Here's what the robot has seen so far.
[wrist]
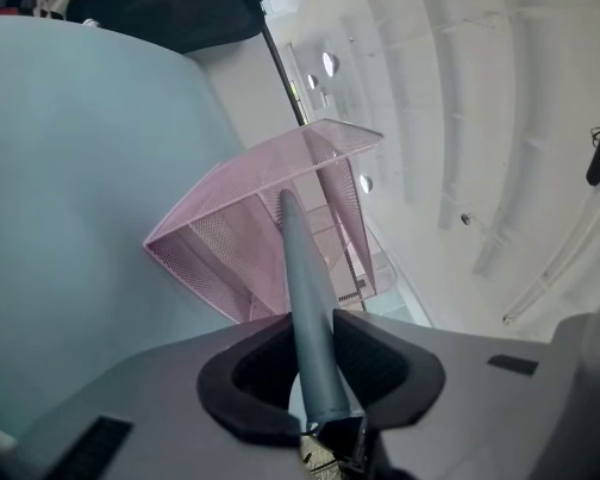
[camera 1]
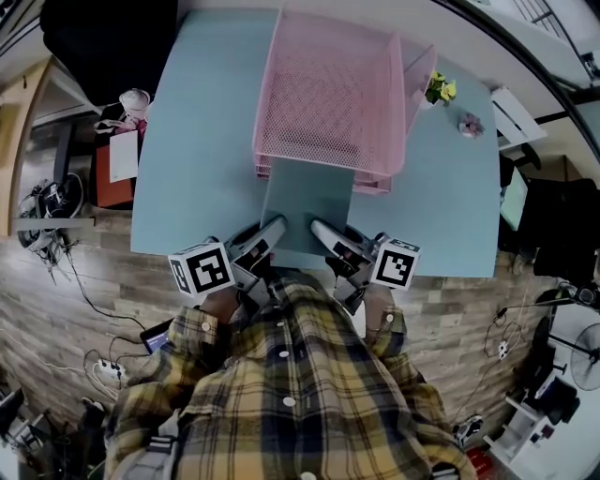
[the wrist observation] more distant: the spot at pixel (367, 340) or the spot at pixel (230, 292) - the spot at pixel (230, 292)
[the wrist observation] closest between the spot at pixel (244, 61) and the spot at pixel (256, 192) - the spot at pixel (256, 192)
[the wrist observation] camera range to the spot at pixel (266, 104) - 529mm
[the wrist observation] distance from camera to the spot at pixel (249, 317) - 334mm
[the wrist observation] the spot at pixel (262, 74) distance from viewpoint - 461mm
